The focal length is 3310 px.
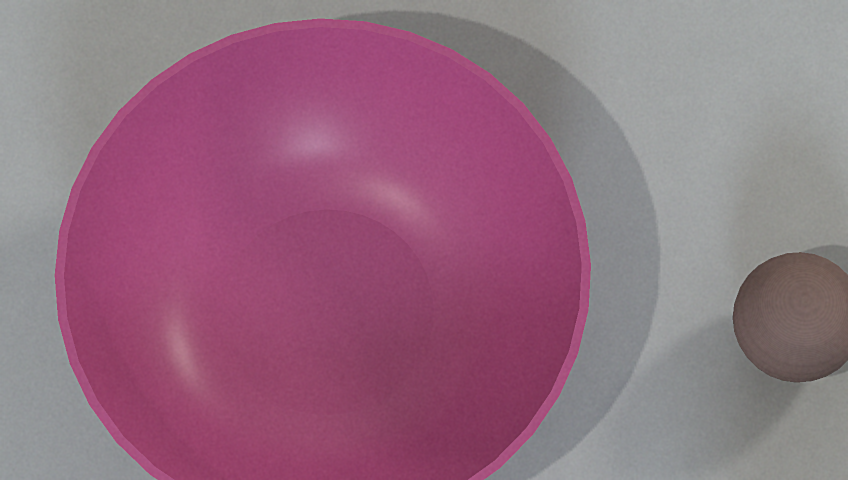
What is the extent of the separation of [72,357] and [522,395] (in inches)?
5.71

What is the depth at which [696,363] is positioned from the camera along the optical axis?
3.621 feet

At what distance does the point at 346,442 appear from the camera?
3.576 ft

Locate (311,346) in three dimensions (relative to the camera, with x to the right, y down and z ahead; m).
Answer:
(-0.037, 0.035, 1.101)

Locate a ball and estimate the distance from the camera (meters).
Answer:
[794, 317], 1.065 meters

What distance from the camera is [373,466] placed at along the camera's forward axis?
42.47 inches

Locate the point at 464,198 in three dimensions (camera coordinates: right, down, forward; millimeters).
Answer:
(14, -14, 1104)

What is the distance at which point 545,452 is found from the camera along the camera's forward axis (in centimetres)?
109.5

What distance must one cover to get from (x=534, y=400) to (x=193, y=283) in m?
0.13

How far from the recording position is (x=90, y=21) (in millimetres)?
1139

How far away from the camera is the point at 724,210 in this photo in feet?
3.67

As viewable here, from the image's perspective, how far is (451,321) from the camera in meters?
1.10

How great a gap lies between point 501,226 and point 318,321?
0.07m

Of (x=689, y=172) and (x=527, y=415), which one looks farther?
(x=689, y=172)

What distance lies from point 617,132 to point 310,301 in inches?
4.75

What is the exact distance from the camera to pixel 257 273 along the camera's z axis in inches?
43.64
